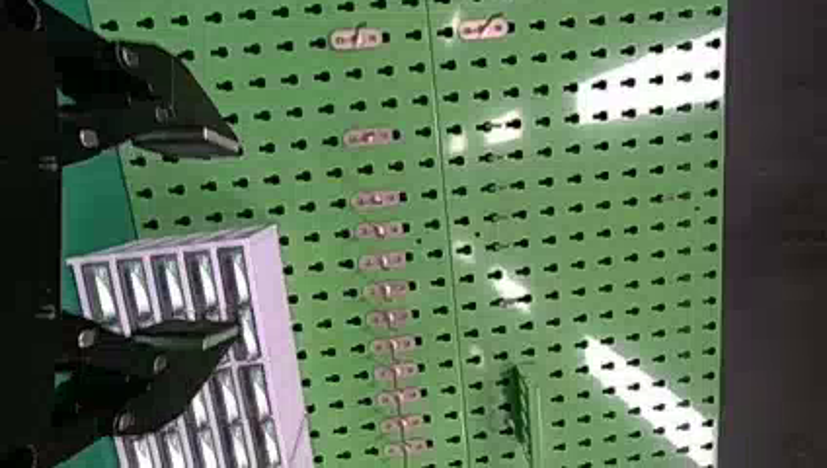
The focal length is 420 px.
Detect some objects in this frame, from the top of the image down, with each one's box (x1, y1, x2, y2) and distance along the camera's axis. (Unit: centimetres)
1. green pegboard: [92, 0, 726, 468], 70.1 cm
2. white drawer organizer: [68, 226, 312, 468], 56.2 cm

